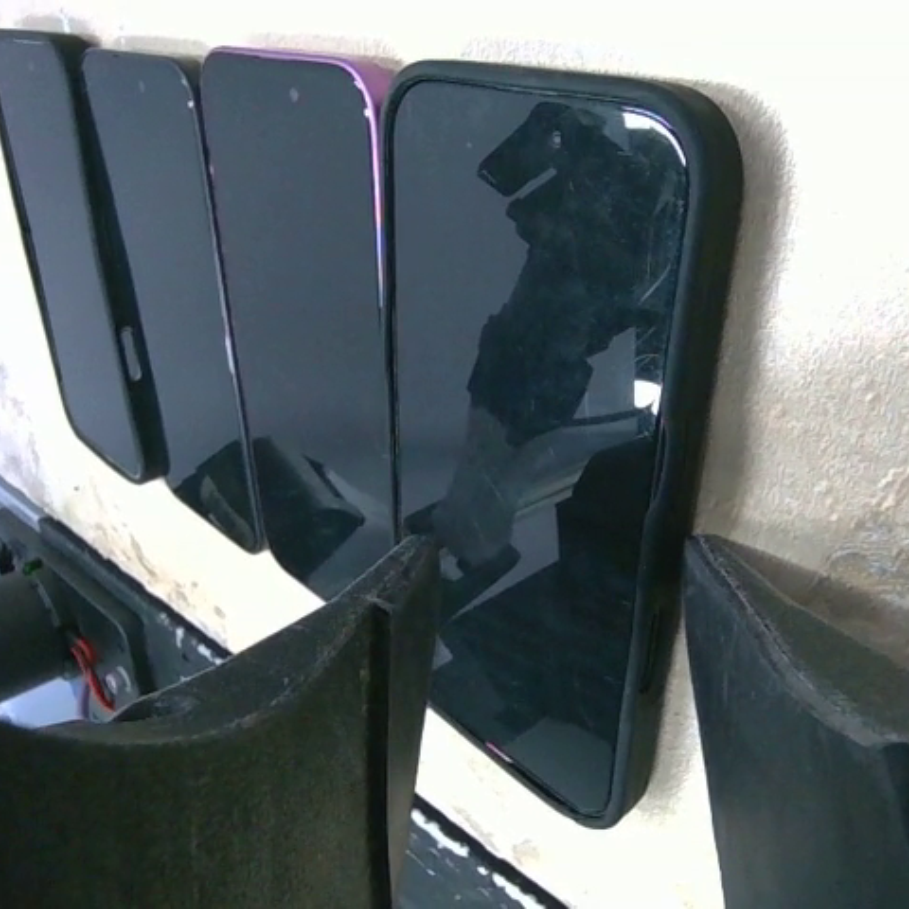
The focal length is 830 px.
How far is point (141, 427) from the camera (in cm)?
28.4
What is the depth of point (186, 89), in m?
0.202
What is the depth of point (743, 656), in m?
0.102
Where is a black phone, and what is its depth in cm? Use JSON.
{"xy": [139, 84], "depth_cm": 21.7}
